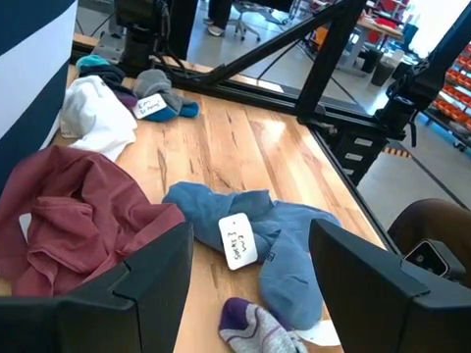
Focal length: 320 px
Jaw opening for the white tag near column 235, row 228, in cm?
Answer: Maybe 3.3 centimetres.
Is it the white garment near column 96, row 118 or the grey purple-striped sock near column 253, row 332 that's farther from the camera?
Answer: Looks like the white garment.
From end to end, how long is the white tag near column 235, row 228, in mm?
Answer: That's around 51 millimetres.
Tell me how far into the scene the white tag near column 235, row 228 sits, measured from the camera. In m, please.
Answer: 0.320 metres or so.
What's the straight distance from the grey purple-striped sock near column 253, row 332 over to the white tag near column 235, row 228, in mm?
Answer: My estimate is 104 millimetres.
